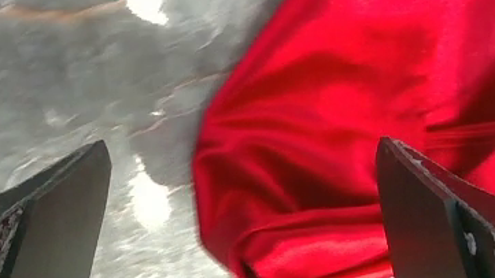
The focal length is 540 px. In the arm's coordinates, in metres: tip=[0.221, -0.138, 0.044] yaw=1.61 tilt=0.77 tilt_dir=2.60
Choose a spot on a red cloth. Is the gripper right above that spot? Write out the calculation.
Red cloth: at (479, 11)
Spot straight below the gripper: (191, 118)
Gap right in the picture ≈ 0.130 m
Gap up in the picture ≈ 0.028 m
Picture right, in the arm's axes = (cos(yaw), sin(yaw)) = (cos(1.61), sin(1.61)) = (-0.039, 0.999)
Picture up, in the arm's axes = (-sin(yaw), cos(yaw)) = (-0.999, -0.039)
Move = gap right × picture right + gap up × picture up = 0.130 × (-0.039, 0.999) + 0.028 × (-0.999, -0.039) = (-0.033, 0.129) m
Target = tip + move = (0.221, -0.138) + (-0.033, 0.129) = (0.188, -0.009) m
Distance to move = √((-0.033)² + 0.129²) = 0.133 m
Lined up (within 0.02 m)? 0.133 ≥ 0.02, so no
